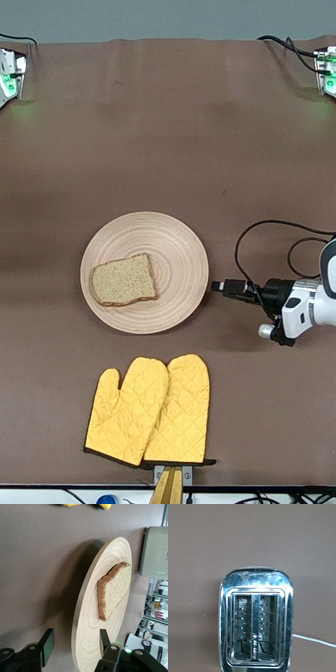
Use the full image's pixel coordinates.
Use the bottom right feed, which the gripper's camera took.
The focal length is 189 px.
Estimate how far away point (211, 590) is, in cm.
57.0
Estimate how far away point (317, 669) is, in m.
0.57
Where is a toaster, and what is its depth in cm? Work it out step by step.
Location: (257, 625)
Endpoints: (219, 625), (291, 626)
Size in pixels = sqrt((291 - 219)^2 + (626 - 625)^2) = 72 px
Real size: about 15.3 cm
Depth = focal length * real size / size in pixels = 189 * 15.3 / 72 = 40.2 cm
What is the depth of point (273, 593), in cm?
38.3
